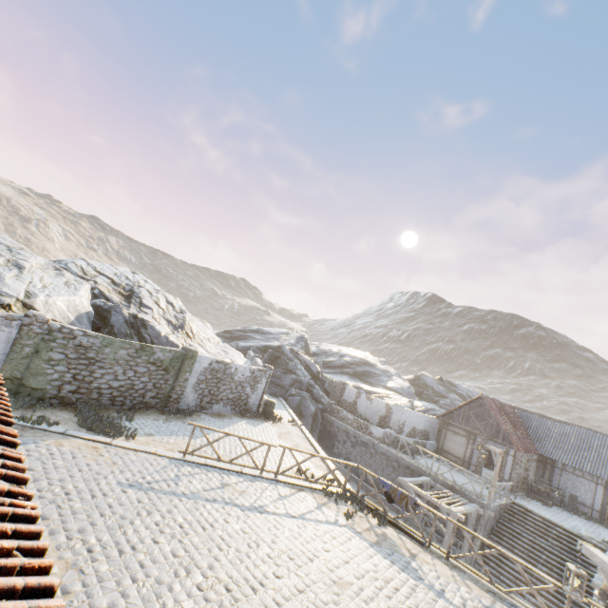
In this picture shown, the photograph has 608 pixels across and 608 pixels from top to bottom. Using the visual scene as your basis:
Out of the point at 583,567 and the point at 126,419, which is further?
the point at 583,567

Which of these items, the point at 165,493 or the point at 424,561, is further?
the point at 424,561

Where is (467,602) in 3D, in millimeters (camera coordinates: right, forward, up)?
(4401, 8164, -8024)

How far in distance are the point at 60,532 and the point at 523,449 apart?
26.5 m

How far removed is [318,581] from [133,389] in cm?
1073

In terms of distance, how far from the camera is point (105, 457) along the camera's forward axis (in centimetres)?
934

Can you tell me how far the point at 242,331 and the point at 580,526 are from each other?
34140 mm

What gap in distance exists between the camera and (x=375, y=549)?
9195 mm

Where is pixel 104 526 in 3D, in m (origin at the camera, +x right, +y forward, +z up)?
(-4.39, 6.68, -4.89)

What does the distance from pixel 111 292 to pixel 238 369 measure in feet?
33.8

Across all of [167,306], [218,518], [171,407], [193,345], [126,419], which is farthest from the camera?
[167,306]

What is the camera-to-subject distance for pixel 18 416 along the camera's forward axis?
1002cm

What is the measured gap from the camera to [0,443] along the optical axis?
10.5 ft

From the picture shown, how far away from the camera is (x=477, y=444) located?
2219 cm

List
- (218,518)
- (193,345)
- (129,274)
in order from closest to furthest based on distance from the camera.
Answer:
(218,518) → (193,345) → (129,274)

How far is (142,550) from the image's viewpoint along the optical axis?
6395 millimetres

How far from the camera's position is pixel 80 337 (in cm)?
1195

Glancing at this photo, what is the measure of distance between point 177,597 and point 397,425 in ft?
69.0

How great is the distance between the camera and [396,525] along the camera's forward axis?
35.9ft

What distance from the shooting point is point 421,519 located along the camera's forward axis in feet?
61.3

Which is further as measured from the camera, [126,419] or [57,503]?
[126,419]

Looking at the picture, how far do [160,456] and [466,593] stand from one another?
1015 cm

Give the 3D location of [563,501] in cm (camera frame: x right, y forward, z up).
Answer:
(1939, 2269, -1471)
